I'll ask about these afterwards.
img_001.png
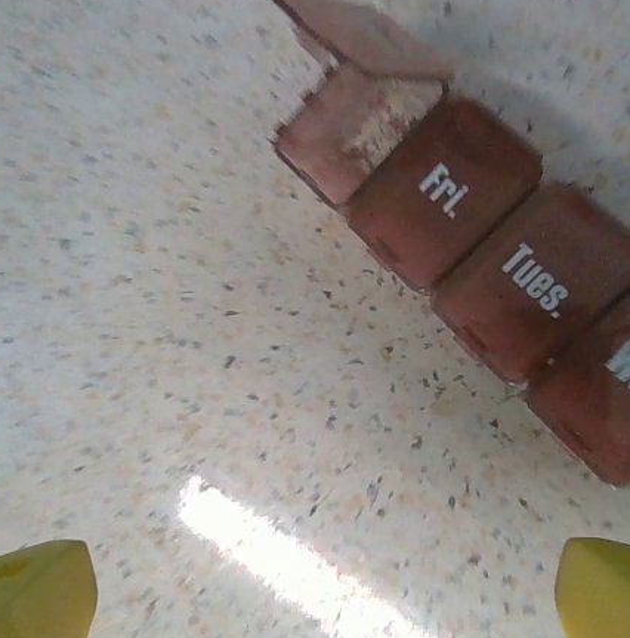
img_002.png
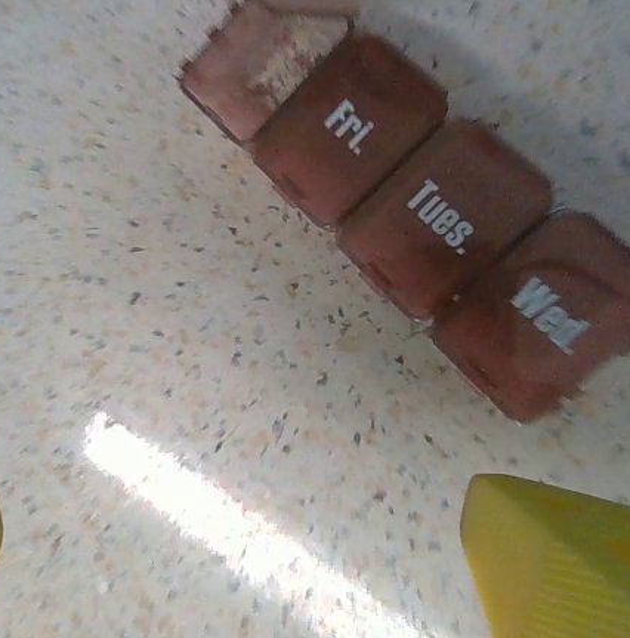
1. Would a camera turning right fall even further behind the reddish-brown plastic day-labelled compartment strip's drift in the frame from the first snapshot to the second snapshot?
yes
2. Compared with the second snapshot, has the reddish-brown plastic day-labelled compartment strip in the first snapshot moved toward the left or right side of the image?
right
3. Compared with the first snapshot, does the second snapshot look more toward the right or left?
right
